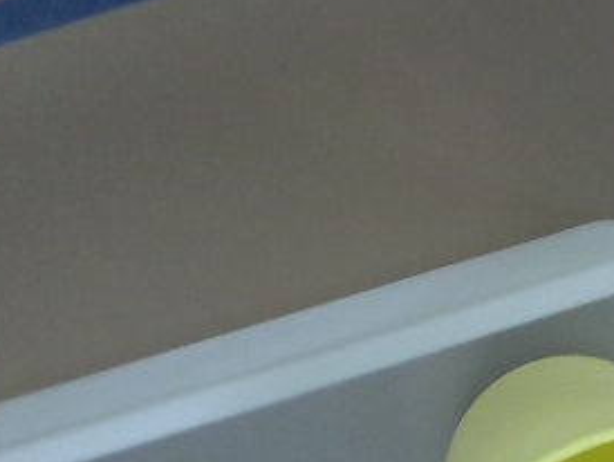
Report the depth value at the spot at pixel (543, 238).

245 mm

Say the depth of the spot at pixel (12, 155).

251 mm

What's the length of the vector from the spot at pixel (471, 460) to the spot at pixel (328, 149)?

82 mm

I want to know how far the spot at pixel (543, 238) is from the spot at pixel (543, 45).

46 mm

Please determine how far apart the spot at pixel (182, 207) and the spot at pixel (431, 276) are.

60 mm

How far into the scene is the spot at pixel (543, 45), counting from the camera?

242 mm

How far is the spot at pixel (328, 149) from me, looking through this camera?

247 mm

From the camera's point of view, is the spot at pixel (431, 276) or the spot at pixel (471, 460) farther away?

the spot at pixel (431, 276)

